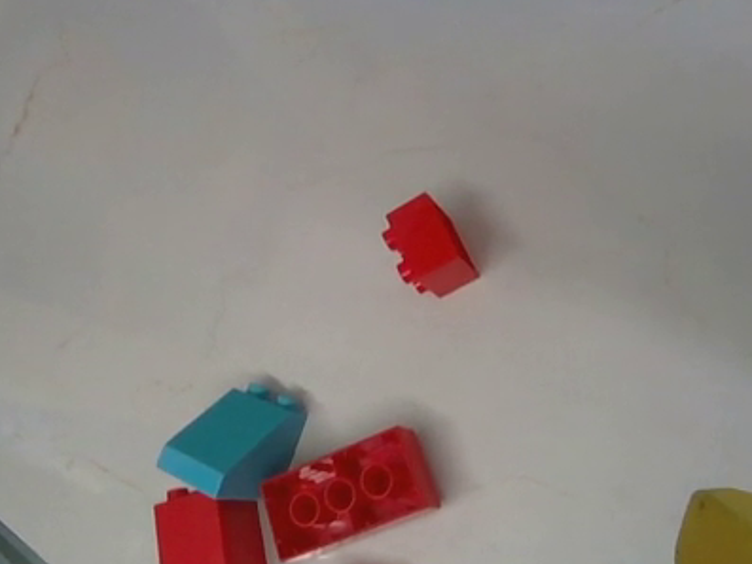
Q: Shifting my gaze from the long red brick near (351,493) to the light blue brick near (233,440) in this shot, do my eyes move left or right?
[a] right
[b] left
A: [b]
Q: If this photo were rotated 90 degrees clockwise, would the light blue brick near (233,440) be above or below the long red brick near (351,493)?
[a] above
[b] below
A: [a]
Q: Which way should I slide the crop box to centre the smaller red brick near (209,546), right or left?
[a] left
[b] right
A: [a]
